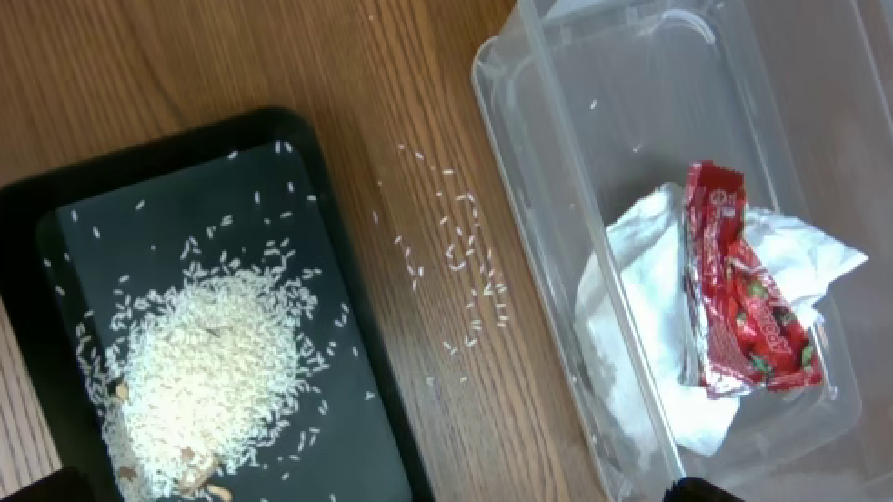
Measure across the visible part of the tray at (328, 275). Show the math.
Physical span ≈ 19.2 cm
Edge pixels: (50, 428), (373, 322)
Span in pixels = √((373 − 50)² + (428 − 322)²) = 340 px
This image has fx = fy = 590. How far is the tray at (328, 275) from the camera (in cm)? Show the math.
Distance from the camera = focal length × physical span ÷ span in pixels = 590 × 19.2 ÷ 340 = 33.3 cm
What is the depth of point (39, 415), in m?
0.353
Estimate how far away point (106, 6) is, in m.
0.352
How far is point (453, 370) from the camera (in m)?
0.378
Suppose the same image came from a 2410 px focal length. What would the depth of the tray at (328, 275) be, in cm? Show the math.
Distance from the camera = focal length × physical span ÷ span in pixels = 2410 × 19.2 ÷ 340 = 136.1 cm
